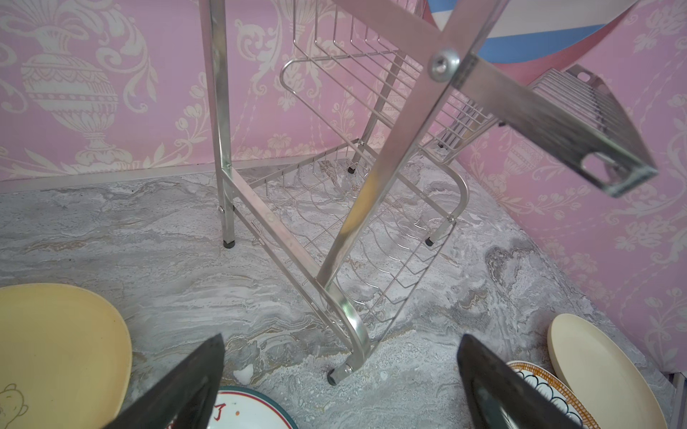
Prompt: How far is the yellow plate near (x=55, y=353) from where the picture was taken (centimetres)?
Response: 23.6 centimetres.

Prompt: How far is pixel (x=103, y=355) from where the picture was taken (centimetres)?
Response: 24.5 centimetres.

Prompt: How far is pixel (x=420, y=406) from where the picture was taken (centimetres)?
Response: 31.6 centimetres.

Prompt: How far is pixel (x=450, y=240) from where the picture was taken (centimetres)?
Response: 53.6 centimetres.

